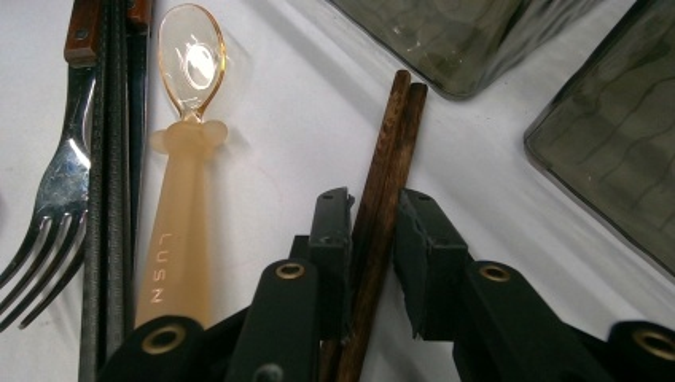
What's the depth to the translucent amber spoon located at column 185, row 159, in cm?
11 centimetres
What's the camera depth reading for the spot at pixel column 129, row 126, in cm?
13 centimetres
camera to the spot at pixel column 516, row 34 distance pls
Answer in cm.
11 centimetres
Quick sanity check: the spot at pixel column 483, row 37 more than 7 centimetres out from the camera?
yep
How far away from the viewer does the spot at pixel column 655, row 124 sit, in cm?
8 centimetres
